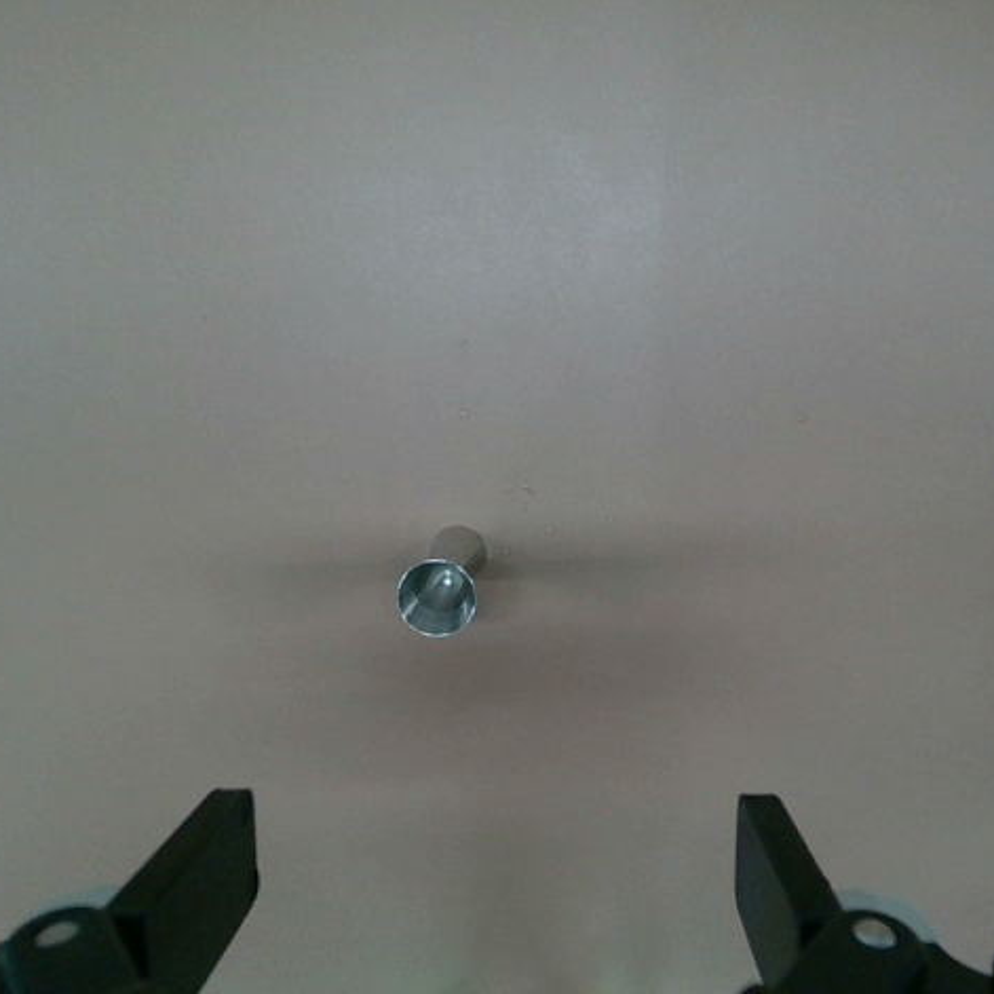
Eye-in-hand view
the upright shiny steel hourglass jigger at column 437, row 589 from gripper fingertips (centimeters): 34.9
